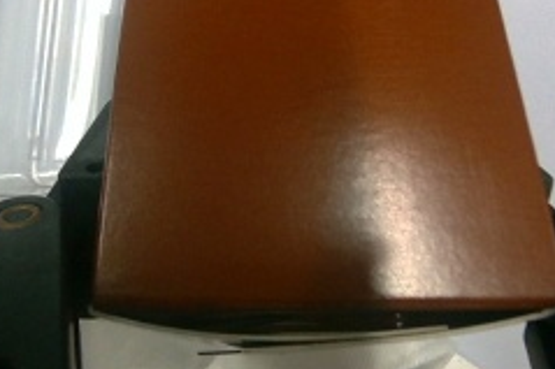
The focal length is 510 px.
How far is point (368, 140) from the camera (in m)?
0.073
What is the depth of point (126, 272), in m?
0.068
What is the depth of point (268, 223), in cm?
6.9
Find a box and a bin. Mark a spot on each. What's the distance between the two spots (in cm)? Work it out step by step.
Box: pixel (321, 89), depth ≈ 7.6 cm
Bin: pixel (8, 19), depth ≈ 26.0 cm
Offset across the image ≈ 13.7 cm
Depth offset = 26.0 − 7.6 = 18.4 cm
Straight-line distance = √(offset across the image² + depth offset²) = √(13.7² + 18.4²) = 22.9 cm
